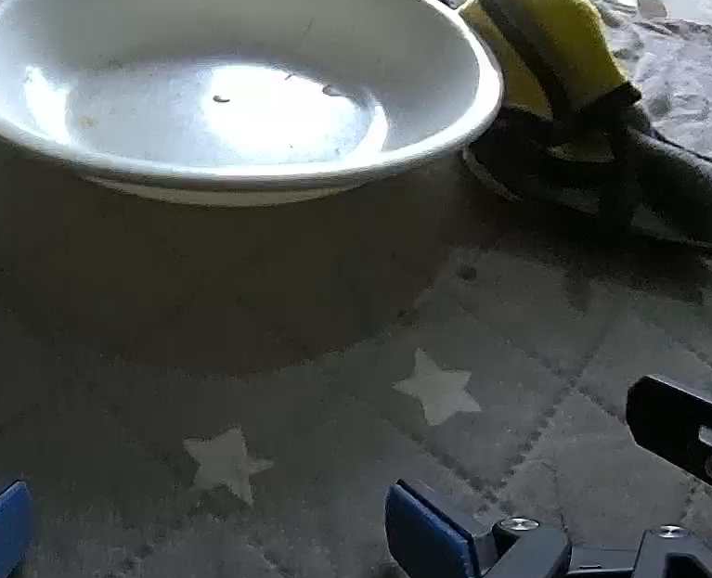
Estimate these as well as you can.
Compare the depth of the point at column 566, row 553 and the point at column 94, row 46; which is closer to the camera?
the point at column 566, row 553
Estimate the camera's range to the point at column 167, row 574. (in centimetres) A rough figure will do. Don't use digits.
fifteen centimetres
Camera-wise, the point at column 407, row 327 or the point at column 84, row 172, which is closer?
the point at column 84, row 172
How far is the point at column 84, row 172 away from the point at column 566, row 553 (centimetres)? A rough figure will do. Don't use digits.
sixteen centimetres
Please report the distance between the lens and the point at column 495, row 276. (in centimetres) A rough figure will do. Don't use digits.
twenty-four centimetres
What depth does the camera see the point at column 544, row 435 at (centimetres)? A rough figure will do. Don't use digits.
twenty centimetres
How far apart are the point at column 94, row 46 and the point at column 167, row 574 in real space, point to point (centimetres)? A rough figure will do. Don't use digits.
twenty-five centimetres
